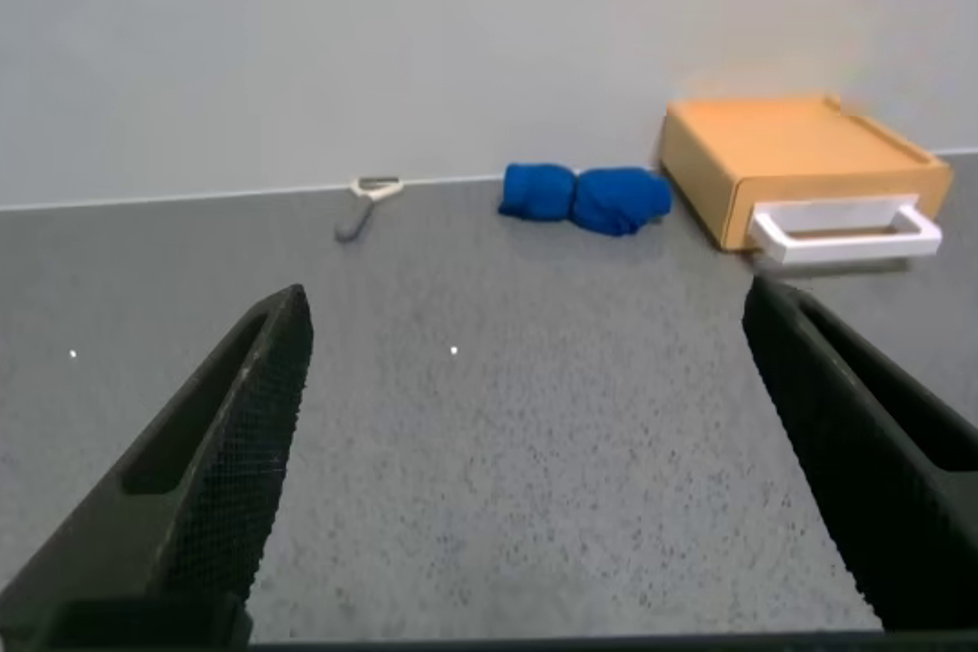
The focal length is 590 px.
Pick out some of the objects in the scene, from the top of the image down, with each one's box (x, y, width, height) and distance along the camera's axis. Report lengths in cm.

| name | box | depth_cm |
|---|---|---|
| orange wooden box | [661, 96, 292, 154] | 55.8 |
| blue cloth | [498, 163, 78, 58] | 60.4 |
| blue cloth | [570, 168, 102, 67] | 58.5 |
| white and gray tool | [335, 177, 69, 66] | 68.8 |

